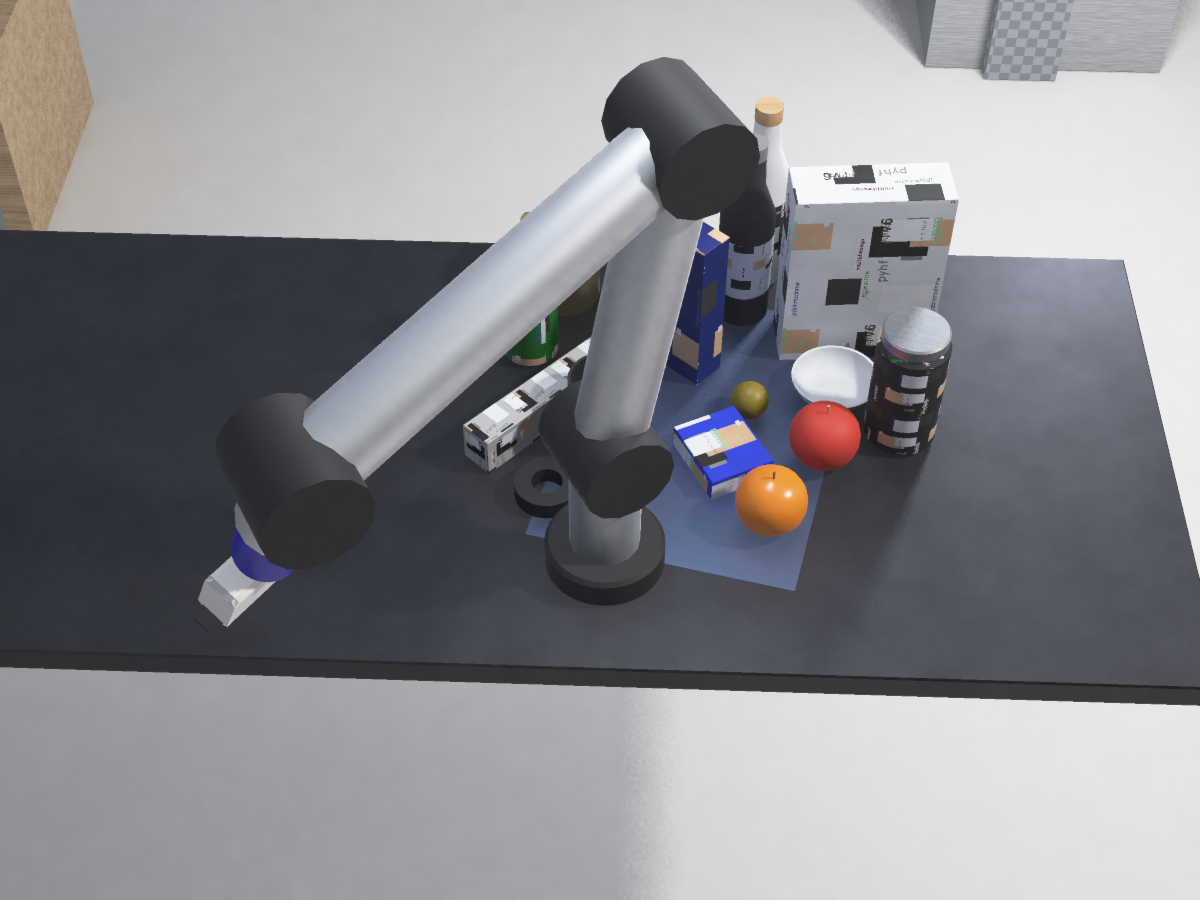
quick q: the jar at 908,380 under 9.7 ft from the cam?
Yes
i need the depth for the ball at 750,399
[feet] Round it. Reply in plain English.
It's roughly 6 ft from the lens.
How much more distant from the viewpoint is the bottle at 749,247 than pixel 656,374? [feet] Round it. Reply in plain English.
About 1 ft.
